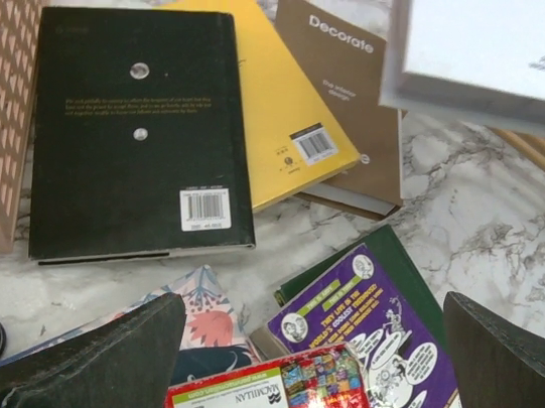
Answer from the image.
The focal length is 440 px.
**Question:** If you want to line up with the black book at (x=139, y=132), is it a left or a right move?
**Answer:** left

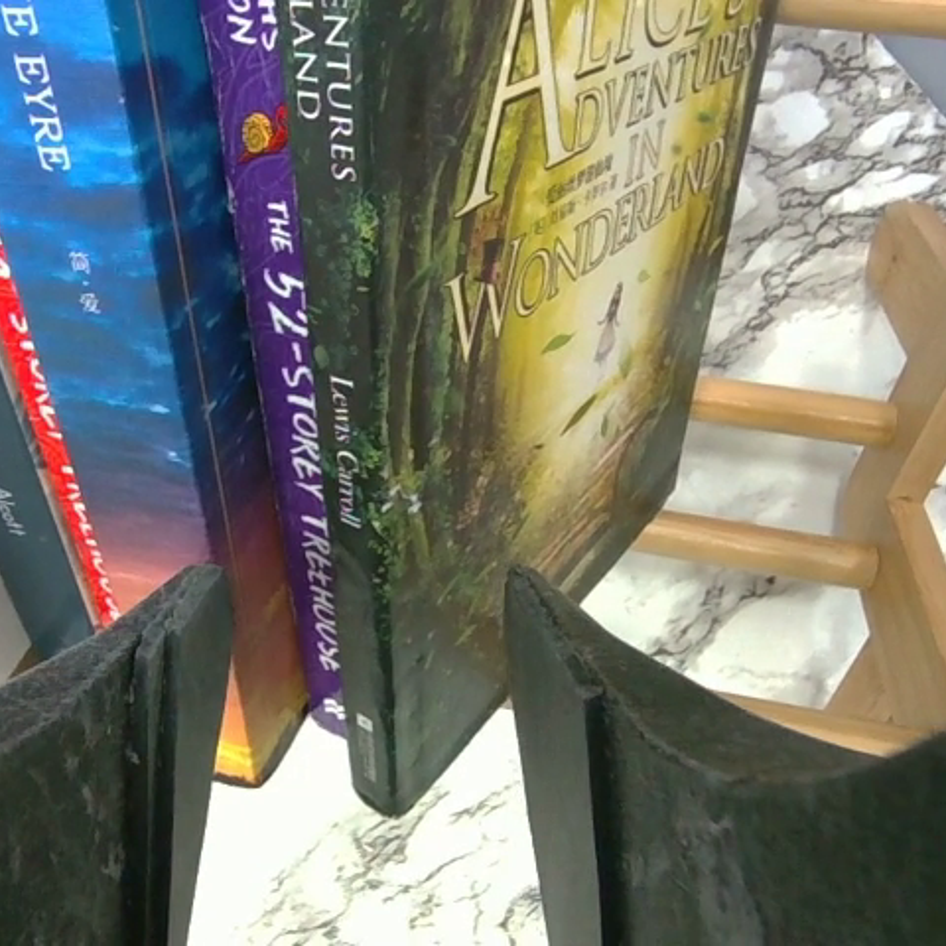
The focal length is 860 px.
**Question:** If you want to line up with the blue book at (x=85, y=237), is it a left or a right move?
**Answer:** left

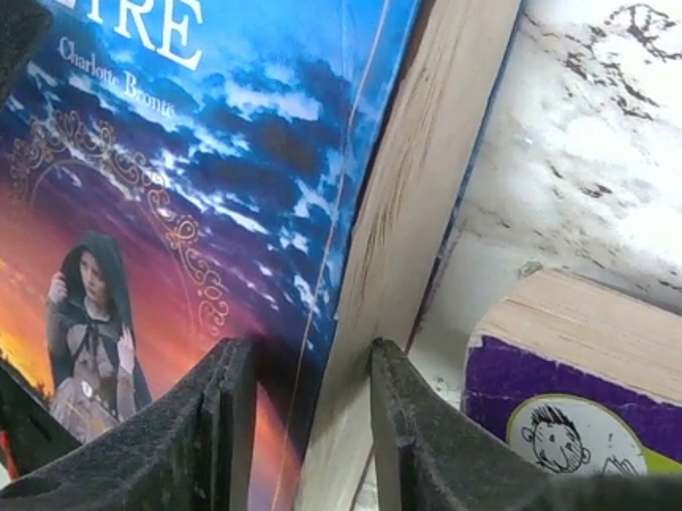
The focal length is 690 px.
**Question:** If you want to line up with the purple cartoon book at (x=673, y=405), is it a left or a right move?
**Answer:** right

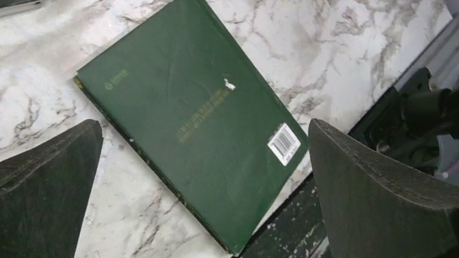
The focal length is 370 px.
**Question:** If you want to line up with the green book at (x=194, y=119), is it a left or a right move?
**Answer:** left

